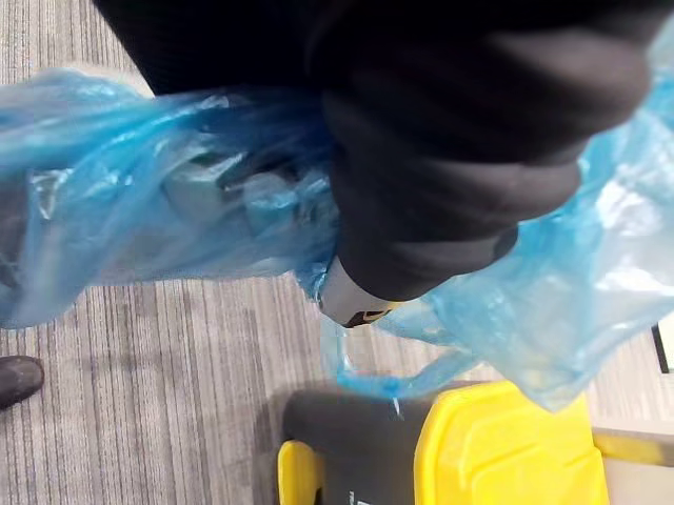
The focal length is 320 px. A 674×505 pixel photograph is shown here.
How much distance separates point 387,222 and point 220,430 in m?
0.650

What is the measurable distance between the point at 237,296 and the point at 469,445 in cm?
48.7

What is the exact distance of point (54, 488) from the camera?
44.4 centimetres

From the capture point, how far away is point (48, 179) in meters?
0.074

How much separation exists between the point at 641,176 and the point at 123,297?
0.639m

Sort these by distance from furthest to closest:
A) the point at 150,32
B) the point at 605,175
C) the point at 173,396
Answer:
the point at 173,396 > the point at 605,175 > the point at 150,32

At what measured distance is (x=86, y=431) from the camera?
1.567 feet

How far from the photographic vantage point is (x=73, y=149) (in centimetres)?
7.2

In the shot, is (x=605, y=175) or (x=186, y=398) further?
(x=186, y=398)

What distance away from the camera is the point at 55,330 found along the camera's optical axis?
0.477m

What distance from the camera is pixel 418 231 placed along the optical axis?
0.066m

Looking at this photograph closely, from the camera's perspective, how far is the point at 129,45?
0.070 meters

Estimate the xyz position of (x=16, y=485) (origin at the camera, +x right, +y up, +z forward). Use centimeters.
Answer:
(-45.2, -30.8, 42.1)

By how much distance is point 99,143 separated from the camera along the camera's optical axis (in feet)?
0.237

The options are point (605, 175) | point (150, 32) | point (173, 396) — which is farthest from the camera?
point (173, 396)

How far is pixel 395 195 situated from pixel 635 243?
0.392ft

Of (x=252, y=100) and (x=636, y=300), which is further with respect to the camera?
(x=636, y=300)

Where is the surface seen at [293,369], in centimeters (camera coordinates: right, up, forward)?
(-11.1, -23.2, 68.3)

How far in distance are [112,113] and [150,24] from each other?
0.022 metres

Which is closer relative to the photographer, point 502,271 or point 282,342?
point 502,271

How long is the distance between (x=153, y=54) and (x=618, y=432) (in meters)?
0.632

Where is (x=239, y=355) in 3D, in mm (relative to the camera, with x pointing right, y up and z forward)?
(-207, -183, 625)

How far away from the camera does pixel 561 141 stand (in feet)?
0.159
